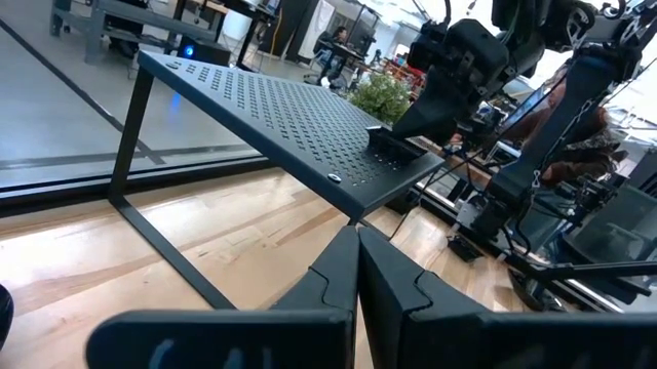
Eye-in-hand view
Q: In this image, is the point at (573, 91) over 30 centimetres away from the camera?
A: Yes.
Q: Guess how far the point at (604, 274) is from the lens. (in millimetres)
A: About 636 millimetres.
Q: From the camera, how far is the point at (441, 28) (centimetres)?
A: About 36.8 centimetres.
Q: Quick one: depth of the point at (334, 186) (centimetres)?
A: About 20.6 centimetres.
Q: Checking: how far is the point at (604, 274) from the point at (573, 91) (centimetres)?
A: About 35.6 centimetres.
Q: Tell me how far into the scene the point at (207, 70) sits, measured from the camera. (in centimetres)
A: About 30.7 centimetres.
